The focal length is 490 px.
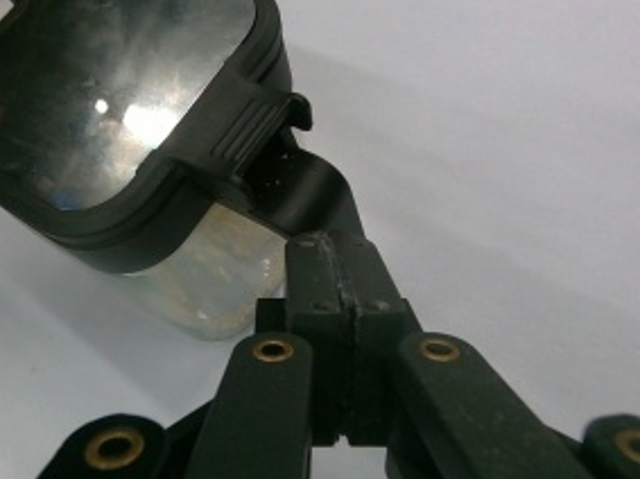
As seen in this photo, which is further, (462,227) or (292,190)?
(462,227)

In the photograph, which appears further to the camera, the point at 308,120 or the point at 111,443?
the point at 308,120

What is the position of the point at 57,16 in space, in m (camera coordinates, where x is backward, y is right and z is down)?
(-0.124, -0.069, -0.058)

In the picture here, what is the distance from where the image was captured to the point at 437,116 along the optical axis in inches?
7.67

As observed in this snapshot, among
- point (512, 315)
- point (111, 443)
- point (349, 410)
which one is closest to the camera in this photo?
point (111, 443)

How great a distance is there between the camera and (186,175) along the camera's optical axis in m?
0.099

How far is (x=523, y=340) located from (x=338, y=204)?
91 mm

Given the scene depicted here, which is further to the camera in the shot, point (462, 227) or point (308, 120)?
point (462, 227)

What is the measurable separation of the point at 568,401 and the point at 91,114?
0.146 metres

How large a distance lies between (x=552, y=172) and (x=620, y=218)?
1.01 inches

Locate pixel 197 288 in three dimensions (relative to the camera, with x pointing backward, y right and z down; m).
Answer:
(-0.166, -0.042, 0.017)

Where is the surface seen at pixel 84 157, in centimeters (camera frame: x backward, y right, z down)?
(-10.2, -5.0, -1.8)

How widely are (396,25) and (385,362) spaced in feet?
0.608

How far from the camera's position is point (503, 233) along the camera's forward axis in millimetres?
169

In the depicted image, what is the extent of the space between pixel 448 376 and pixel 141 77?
3.55 inches

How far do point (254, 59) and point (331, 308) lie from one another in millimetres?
61

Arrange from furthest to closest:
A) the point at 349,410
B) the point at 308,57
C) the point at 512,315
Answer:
1. the point at 308,57
2. the point at 512,315
3. the point at 349,410

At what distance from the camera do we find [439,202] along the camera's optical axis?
0.584 ft

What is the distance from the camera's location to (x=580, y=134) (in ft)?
0.593

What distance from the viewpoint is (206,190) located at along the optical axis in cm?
10.2

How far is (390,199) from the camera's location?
18.2cm

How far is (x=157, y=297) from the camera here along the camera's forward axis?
174 millimetres

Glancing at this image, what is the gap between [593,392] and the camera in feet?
0.467
